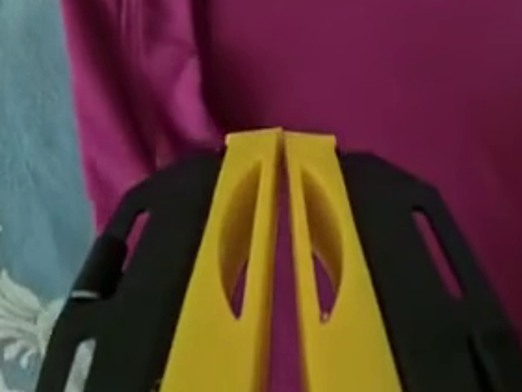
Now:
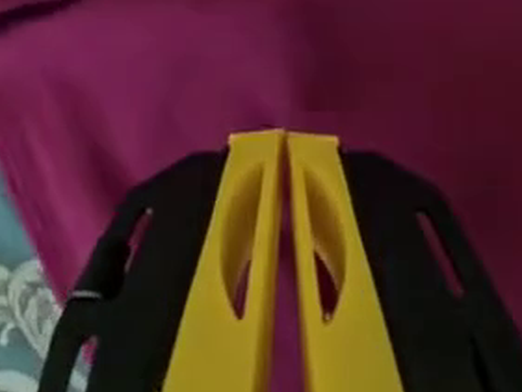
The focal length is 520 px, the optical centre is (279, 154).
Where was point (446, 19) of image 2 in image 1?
[482, 135]
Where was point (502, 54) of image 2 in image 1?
out of view
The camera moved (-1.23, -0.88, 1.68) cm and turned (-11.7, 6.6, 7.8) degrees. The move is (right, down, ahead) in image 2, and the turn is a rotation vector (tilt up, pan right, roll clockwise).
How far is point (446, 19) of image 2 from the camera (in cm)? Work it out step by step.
Match in image 1: (482, 135)
Lens distortion: too large to triangulate
Estimated depth ≈ 23.9 cm
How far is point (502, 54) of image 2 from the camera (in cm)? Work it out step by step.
Match in image 1: out of view, so can't triangulate
Estimated depth ≈ 24.4 cm
